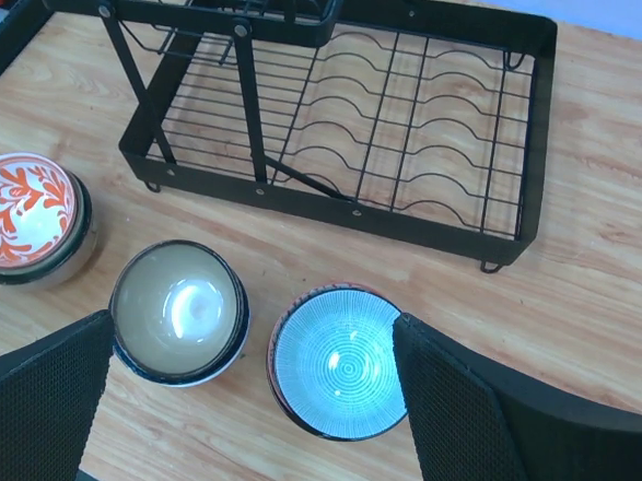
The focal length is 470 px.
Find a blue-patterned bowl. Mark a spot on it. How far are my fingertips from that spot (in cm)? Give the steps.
Where the fingertips would meet: at (251, 321), depth ≈ 14.9 cm
Blue-patterned bowl: at (339, 363), depth ≈ 37.6 cm
Ahead = object depth − fingertip depth = 37.6 − 14.9 = 22.7 cm
Right of the fingertips ≈ 6.1 cm
Down from the fingertips ≈ 6.4 cm
Total distance = √(ahead² + right² + down²) = √(22.7² + 6.1² + 6.4²) = 24.4 cm
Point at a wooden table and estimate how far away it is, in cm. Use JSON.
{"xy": [631, 219], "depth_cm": 48.0}
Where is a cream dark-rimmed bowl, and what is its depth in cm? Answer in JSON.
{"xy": [179, 312], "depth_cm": 43.0}
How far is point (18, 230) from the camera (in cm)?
47.7
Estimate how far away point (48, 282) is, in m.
0.45
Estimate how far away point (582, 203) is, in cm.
49.1
